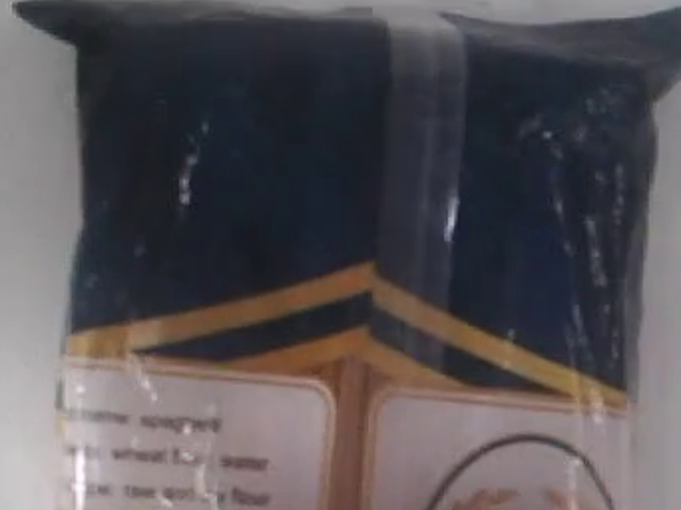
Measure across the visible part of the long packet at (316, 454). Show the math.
Physical size ≈ 7.5 cm
Opposite edges: (62, 454), (628, 454)
Size in the image = 628 - 62 = 566 px
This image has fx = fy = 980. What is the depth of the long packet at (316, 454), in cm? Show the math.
Depth = focal length · physical size / size in the image = 980 · 7.5 / 566 = 13.0 cm
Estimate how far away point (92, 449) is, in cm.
12.6
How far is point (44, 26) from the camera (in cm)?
15.9
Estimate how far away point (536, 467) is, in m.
0.128
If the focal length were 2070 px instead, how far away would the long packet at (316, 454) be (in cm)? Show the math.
Depth = focal length · physical size / size in the image = 2070 · 7.5 / 566 = 27.4 cm
